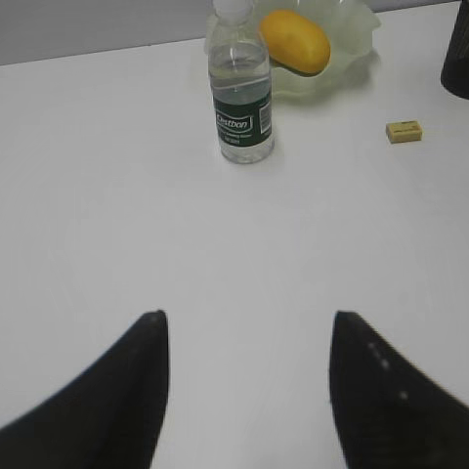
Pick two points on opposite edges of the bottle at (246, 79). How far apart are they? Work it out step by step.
True span ≈ 5.7 cm
Edges: (210, 83), (270, 78)
Span in pixels = √((270 − 210)² + (83 − 78)²) = 60 px
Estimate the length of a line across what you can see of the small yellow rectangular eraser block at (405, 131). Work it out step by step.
True span ≈ 3.6 cm
Edges: (387, 133), (421, 130)
Span in pixels = √((421 − 387)² + (133 − 130)²) = 34 px
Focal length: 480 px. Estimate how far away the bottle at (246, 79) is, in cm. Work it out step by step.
Depth = focal length × true span / span in pixels = 480 × 5.7 / 60 = 45.6 cm
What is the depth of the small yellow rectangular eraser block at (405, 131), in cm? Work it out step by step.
Depth = focal length × true span / span in pixels = 480 × 3.6 / 34 = 50.8 cm
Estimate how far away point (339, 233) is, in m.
0.441
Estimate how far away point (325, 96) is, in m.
0.584
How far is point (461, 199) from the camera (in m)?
0.457
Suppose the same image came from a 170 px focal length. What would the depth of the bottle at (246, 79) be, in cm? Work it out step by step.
Depth = focal length × true span / span in pixels = 170 × 5.7 / 60 = 16.1 cm
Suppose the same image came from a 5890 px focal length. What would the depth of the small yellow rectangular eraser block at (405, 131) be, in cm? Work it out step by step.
Depth = focal length × true span / span in pixels = 5890 × 3.6 / 34 = 623.6 cm
